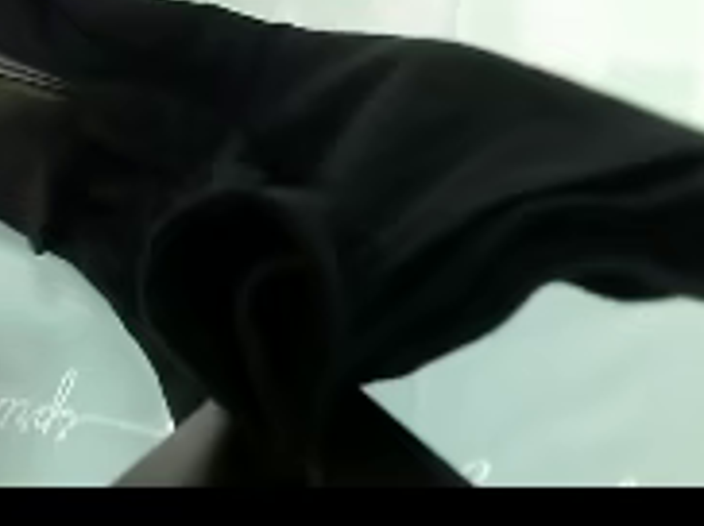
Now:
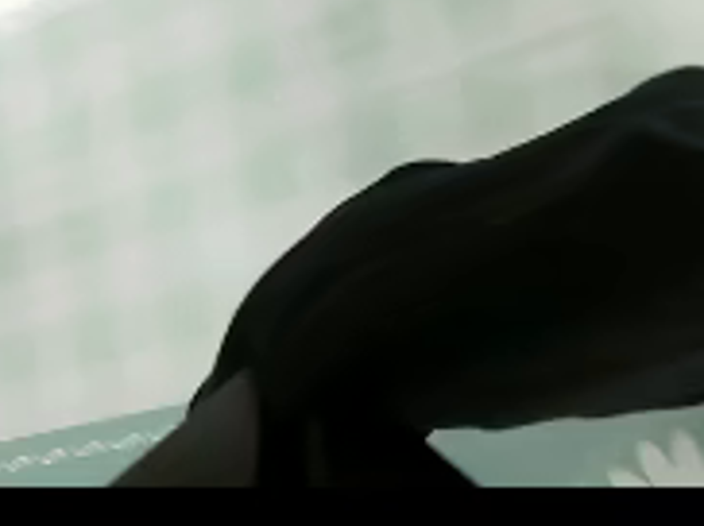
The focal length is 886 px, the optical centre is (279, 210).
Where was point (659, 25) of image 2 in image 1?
out of view
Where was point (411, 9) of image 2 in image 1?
out of view
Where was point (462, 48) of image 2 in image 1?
out of view
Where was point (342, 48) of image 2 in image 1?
out of view
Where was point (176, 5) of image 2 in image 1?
out of view
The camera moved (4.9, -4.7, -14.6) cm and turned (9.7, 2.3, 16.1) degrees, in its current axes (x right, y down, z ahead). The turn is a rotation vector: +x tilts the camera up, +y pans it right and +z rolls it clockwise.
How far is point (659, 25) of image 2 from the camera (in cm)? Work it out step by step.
Match in image 1: out of view, so can't triangulate
Estimated depth ≈ 50.9 cm
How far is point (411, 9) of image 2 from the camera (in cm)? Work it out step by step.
Match in image 1: out of view, so can't triangulate
Estimated depth ≈ 57.3 cm
